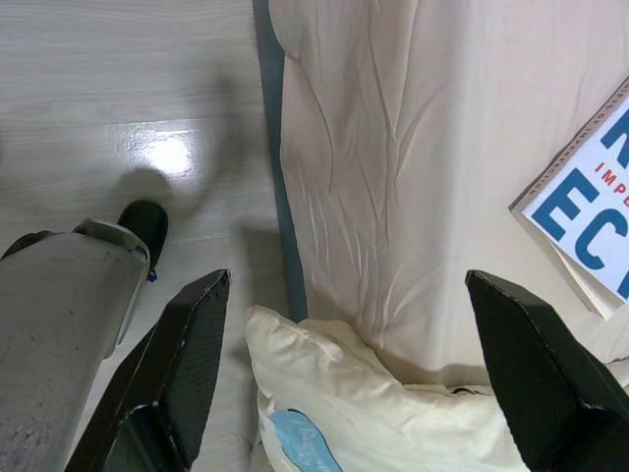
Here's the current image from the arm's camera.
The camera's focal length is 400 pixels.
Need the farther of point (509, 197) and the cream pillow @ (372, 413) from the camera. the cream pillow @ (372, 413)
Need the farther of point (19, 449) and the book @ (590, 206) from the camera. the book @ (590, 206)
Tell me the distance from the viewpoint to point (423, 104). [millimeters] 236mm
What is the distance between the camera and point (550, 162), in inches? 9.8in
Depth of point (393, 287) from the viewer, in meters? 0.298m
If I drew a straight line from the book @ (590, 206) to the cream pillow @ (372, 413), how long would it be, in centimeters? 20.1cm
